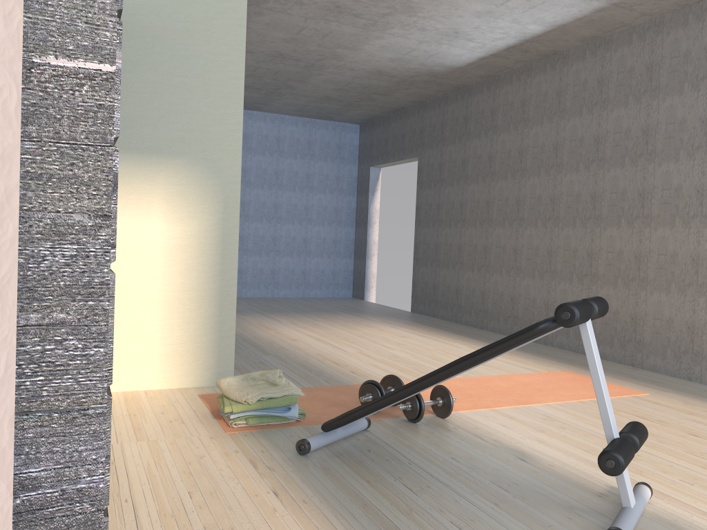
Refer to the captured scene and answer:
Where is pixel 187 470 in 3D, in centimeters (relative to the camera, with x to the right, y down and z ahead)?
(-64, 80, 237)

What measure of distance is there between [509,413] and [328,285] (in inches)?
254

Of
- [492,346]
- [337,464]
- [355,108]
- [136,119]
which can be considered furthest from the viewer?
[355,108]

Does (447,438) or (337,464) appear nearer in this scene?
(337,464)

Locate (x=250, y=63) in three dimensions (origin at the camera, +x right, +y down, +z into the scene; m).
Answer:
(-1.11, -2.16, 6.58)

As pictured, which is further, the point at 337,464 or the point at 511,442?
the point at 511,442

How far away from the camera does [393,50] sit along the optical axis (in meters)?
5.89

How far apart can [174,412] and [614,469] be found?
2129 mm

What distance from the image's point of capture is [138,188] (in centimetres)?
348

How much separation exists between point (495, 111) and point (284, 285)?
14.0 feet

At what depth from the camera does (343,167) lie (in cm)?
970

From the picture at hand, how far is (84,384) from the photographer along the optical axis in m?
0.61

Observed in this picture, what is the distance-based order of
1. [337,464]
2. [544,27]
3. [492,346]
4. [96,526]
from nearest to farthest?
[96,526], [492,346], [337,464], [544,27]

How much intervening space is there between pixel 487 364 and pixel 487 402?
3.91 feet

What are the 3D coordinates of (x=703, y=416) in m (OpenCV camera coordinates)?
(2.00, 0.87, 3.51)

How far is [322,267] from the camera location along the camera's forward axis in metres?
9.64

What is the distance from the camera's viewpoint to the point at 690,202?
4504 mm

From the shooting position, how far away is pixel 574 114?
556 centimetres

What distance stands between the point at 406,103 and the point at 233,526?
694 cm

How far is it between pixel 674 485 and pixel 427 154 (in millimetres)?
5896

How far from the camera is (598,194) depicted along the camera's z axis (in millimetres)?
5285

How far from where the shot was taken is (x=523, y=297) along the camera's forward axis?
6.14m

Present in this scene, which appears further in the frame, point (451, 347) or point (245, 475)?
point (451, 347)
